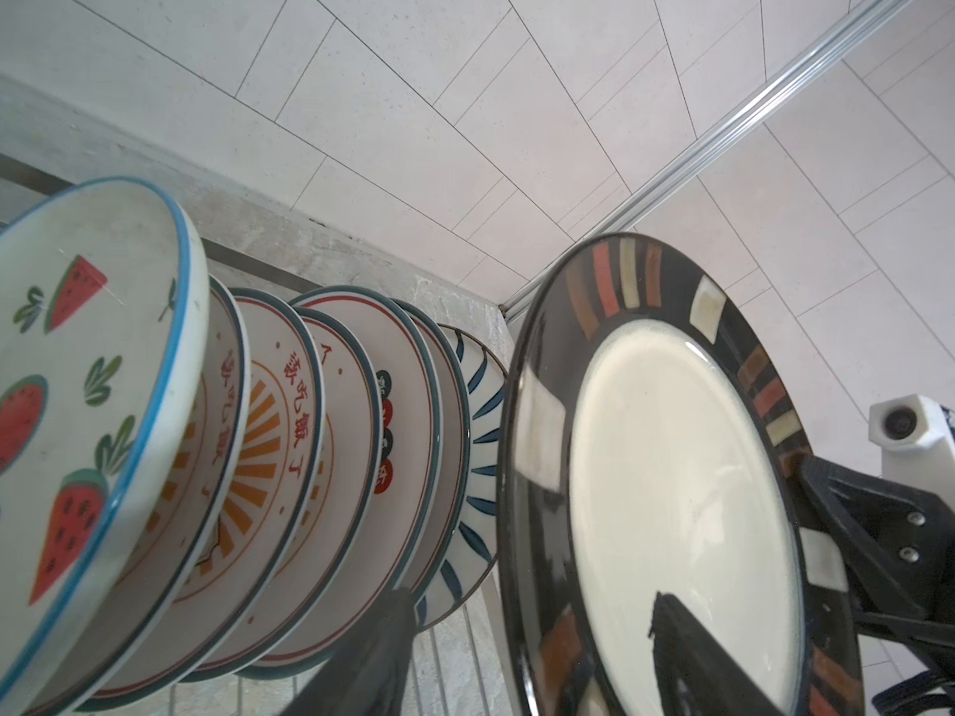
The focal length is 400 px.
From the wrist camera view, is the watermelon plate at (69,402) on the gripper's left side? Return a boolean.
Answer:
true
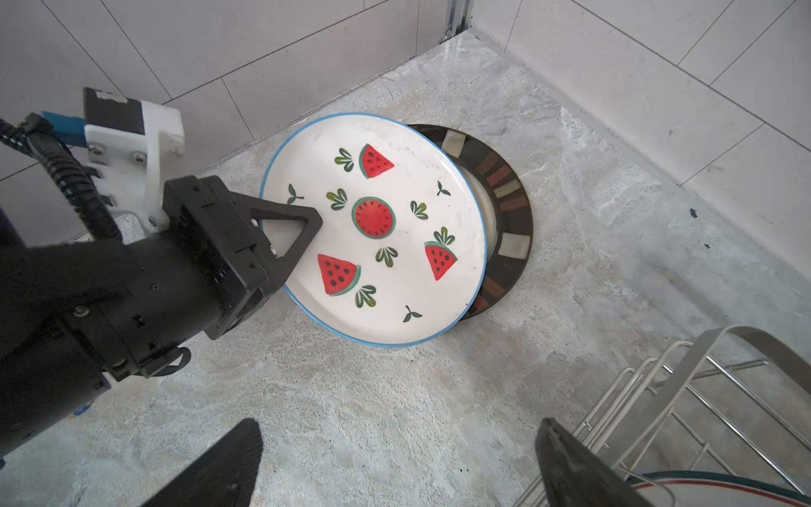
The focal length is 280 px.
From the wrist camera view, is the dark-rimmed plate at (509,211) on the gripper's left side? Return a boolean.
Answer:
false
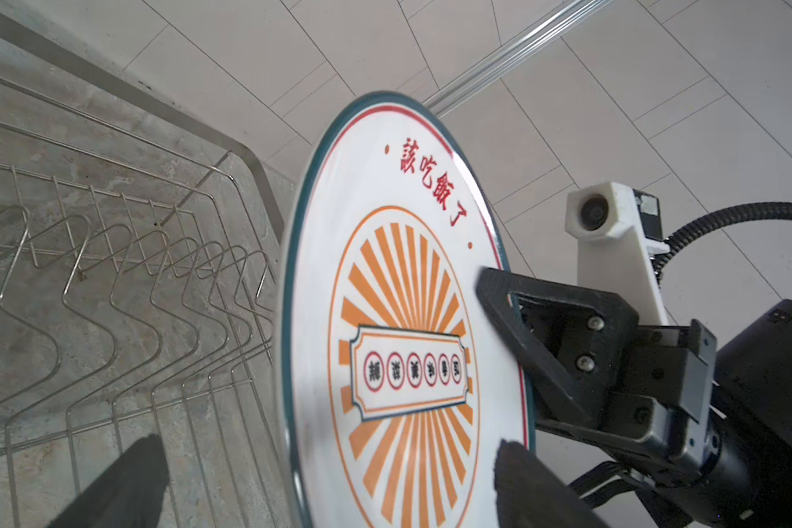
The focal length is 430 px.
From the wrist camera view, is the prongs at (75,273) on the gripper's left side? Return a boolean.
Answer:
true
